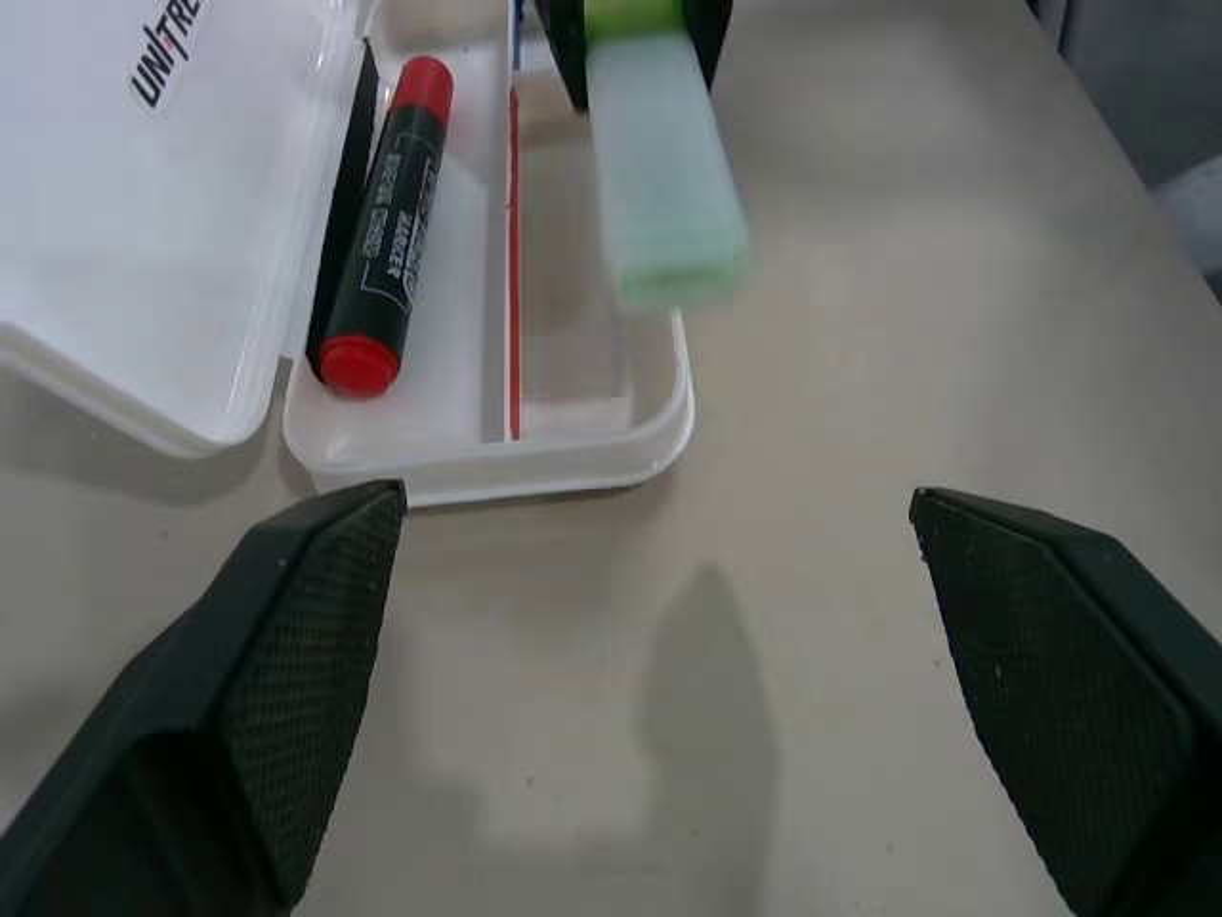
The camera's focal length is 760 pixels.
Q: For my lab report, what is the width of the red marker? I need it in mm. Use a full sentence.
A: The span of the red marker from edge to edge is 16 mm.
